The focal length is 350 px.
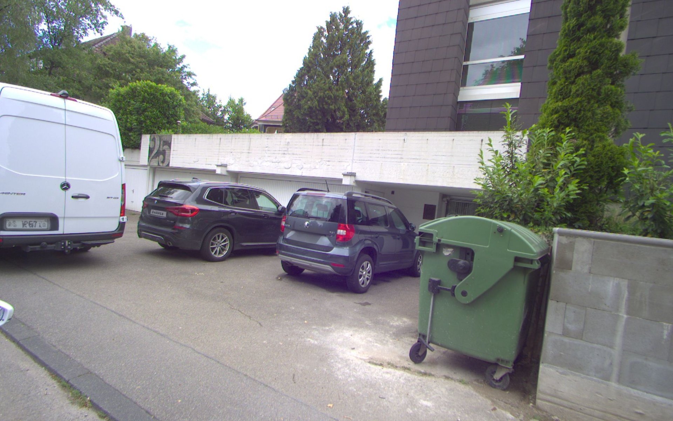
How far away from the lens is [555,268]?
2.97 m

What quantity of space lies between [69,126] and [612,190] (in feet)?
25.0

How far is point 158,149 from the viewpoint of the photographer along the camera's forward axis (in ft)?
48.8

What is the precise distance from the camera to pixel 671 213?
143 inches

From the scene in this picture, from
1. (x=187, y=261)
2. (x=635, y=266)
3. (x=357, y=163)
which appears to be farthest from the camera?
(x=357, y=163)

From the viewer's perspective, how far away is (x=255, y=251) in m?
9.29

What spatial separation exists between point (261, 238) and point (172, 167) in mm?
8426

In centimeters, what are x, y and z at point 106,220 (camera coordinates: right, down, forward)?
(-392, 1, 586)

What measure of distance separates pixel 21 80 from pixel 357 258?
750 inches

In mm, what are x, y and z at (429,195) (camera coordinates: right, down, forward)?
(2935, -763, 11074)

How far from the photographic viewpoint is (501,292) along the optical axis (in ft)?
9.65

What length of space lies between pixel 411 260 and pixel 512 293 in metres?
4.69

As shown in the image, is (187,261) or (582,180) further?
(187,261)

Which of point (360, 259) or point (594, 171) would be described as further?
point (360, 259)

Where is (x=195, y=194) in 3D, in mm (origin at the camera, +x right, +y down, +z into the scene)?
(-2857, -494, 6907)

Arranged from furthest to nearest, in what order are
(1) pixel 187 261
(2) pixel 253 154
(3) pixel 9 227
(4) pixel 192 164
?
(4) pixel 192 164
(2) pixel 253 154
(1) pixel 187 261
(3) pixel 9 227

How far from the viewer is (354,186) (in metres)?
9.89

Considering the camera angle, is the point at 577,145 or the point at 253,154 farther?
the point at 253,154

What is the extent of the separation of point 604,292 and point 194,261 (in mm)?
6670

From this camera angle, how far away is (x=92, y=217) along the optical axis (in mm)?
5624

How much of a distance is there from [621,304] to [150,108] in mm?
17408

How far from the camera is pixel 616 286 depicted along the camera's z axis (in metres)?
2.58

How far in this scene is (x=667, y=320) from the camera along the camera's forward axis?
7.91ft
